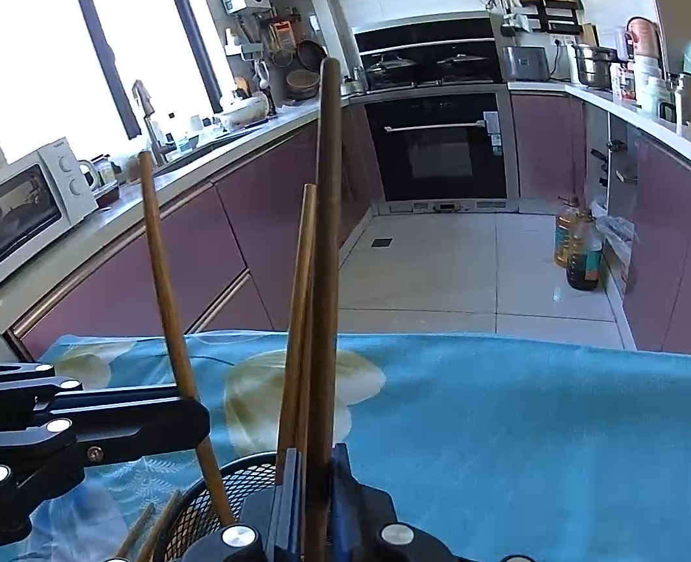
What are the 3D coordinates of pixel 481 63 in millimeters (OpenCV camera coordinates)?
(809, -1311, 2008)

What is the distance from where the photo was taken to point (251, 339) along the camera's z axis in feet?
1.19

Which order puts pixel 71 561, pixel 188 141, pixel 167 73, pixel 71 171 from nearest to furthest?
pixel 71 561 → pixel 71 171 → pixel 188 141 → pixel 167 73

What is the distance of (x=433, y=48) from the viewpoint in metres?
2.13

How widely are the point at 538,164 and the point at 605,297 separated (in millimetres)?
923

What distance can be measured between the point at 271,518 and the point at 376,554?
0.084 feet

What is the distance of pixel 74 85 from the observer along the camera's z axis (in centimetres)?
125.5

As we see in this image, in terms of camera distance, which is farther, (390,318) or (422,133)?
(422,133)

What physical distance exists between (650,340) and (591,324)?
1.222ft

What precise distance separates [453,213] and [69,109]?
210.8 cm

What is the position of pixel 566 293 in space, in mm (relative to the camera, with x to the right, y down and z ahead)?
(943, 11, 1523)

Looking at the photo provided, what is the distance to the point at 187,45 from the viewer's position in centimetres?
193.9

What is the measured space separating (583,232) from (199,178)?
1455mm

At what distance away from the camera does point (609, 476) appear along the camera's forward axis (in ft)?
0.60

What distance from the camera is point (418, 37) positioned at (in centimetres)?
218.0

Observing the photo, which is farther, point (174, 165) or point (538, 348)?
point (174, 165)

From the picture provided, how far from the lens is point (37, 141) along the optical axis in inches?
44.15

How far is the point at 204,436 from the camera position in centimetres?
11.7

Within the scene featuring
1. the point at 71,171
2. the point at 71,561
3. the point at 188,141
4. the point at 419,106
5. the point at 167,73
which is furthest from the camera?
the point at 419,106

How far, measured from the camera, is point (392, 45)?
7.416ft

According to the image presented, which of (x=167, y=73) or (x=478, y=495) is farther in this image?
(x=167, y=73)

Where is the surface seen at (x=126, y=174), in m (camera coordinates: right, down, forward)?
(-0.820, -0.452, 1.342)

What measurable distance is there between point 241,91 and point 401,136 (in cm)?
94.2
